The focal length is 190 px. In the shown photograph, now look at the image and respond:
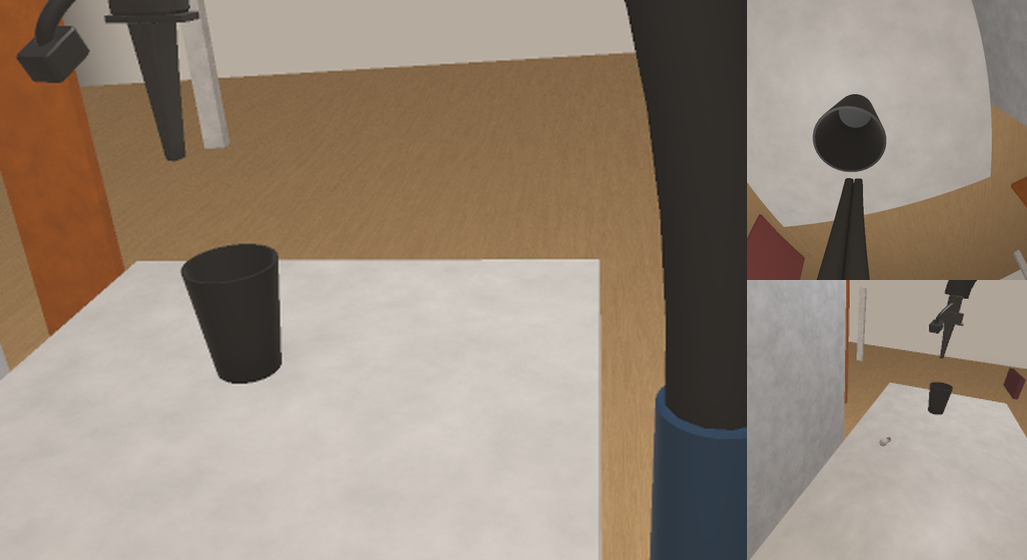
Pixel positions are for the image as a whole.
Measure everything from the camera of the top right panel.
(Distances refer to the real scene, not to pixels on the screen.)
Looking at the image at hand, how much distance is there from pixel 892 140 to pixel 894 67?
13.1 cm

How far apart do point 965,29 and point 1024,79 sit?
38.0 cm

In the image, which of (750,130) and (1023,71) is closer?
(750,130)

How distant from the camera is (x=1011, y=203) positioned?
1466mm

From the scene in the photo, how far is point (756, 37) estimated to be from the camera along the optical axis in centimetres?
23.8

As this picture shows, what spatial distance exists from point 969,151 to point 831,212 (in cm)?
34.9

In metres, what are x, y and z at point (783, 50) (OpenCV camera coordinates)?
(-0.170, -0.147, 0.257)

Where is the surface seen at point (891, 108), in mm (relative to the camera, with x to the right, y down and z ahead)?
(8, -54, 322)

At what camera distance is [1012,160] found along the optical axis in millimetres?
1210

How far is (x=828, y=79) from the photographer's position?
0.946 ft

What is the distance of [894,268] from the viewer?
180.9 cm

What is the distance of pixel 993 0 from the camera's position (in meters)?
0.44

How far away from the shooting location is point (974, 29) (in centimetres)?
26.6

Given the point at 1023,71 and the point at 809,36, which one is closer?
the point at 809,36

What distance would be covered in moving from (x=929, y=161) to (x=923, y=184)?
2.35 inches

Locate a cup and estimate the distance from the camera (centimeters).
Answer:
(850, 135), 30.6 centimeters

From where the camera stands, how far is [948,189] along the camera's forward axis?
424 mm

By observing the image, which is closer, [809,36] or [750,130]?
[809,36]
